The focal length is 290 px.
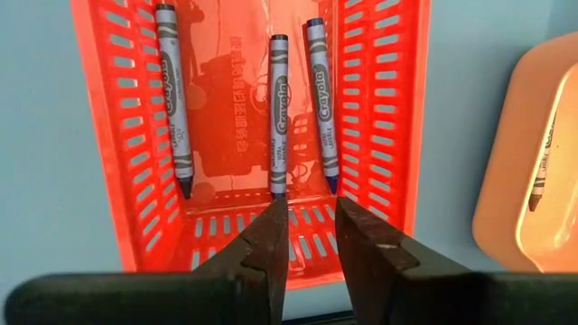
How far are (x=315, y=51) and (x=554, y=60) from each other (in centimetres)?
12.3

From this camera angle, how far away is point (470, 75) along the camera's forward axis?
17.4cm

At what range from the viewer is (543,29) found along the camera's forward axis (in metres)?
0.176

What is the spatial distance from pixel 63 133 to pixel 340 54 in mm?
141

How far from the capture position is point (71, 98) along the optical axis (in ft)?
0.449

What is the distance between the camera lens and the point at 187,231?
145 mm

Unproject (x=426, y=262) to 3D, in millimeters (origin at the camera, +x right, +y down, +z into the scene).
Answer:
(29, 21, 62)

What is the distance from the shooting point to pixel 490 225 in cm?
17.5

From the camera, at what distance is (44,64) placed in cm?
13.2

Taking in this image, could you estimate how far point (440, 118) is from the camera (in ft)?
0.578

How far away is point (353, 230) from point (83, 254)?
145 mm

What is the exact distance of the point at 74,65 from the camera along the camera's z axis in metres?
0.134

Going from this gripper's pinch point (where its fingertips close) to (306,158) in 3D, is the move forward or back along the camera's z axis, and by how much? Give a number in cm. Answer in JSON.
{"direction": "forward", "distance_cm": 5.4}

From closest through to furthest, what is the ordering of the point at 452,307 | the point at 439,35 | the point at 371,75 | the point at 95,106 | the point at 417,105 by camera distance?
the point at 452,307, the point at 95,106, the point at 417,105, the point at 371,75, the point at 439,35

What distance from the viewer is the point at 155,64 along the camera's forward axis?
0.129 meters

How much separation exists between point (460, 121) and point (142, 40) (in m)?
0.176

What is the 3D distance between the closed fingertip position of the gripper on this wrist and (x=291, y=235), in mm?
40

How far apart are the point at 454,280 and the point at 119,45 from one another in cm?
11.5

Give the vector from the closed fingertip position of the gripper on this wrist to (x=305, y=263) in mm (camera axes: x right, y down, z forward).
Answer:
(-3, 25, 18)

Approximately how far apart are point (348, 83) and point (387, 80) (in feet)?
0.098

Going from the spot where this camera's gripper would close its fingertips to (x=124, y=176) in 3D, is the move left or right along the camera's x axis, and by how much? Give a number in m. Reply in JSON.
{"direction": "left", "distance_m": 0.065}

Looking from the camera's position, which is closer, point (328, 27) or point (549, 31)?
point (328, 27)

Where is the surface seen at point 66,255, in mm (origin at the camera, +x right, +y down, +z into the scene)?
(-116, 48, 152)

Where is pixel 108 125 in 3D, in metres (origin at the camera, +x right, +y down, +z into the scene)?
(-0.055, -0.012, 0.089)

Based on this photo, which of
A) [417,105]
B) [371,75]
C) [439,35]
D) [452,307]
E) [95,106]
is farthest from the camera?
[439,35]

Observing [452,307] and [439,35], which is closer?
[452,307]

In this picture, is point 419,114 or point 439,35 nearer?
point 419,114
